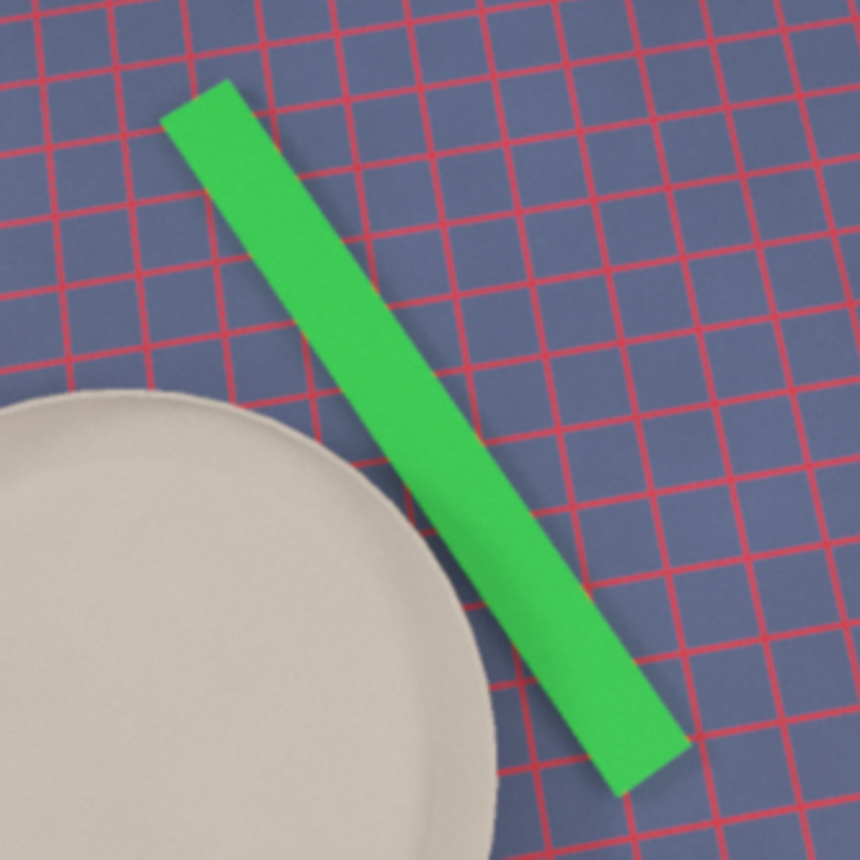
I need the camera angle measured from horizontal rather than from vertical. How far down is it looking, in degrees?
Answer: 75
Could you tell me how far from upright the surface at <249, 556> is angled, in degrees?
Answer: 90
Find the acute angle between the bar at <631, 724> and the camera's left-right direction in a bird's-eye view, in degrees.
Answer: 57
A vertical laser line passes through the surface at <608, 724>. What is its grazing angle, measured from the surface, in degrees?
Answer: 90
